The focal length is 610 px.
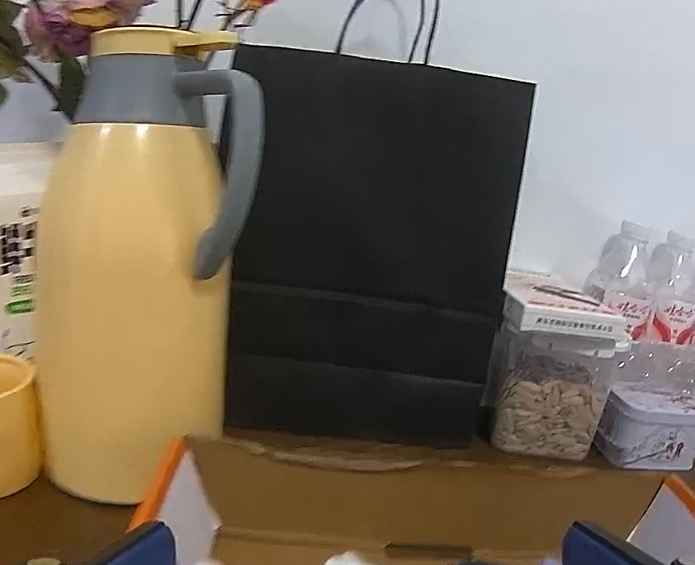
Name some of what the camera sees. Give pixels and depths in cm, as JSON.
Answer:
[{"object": "black paper bag", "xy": [374, 239], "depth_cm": 50.4}, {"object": "yellow thermos jug", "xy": [138, 287], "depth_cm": 35.5}, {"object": "open cardboard box", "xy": [422, 494], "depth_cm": 35.9}, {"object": "small tin", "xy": [656, 431], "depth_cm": 51.5}]

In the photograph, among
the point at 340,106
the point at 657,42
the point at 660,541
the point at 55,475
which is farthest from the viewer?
the point at 657,42

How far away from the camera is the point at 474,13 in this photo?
1.869 ft

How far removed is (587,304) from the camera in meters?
0.49

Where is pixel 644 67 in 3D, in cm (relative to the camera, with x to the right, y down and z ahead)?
(31.7, -24.6, 58.1)

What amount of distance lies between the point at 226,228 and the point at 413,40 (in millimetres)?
337

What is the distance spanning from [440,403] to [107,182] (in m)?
0.33

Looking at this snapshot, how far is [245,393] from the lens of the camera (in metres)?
0.52

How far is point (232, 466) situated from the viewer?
349 mm

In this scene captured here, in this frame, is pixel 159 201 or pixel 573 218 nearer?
pixel 159 201

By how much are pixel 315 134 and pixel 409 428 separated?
0.872 feet

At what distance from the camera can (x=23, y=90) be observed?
0.57m

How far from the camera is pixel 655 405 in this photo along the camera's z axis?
0.53m

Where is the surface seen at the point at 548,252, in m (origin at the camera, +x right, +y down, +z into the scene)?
(0.212, -0.035, 0.623)

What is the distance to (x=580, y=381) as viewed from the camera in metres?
0.51

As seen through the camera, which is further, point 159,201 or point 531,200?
point 531,200

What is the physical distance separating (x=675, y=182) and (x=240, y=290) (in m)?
0.48

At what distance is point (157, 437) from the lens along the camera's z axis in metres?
0.38
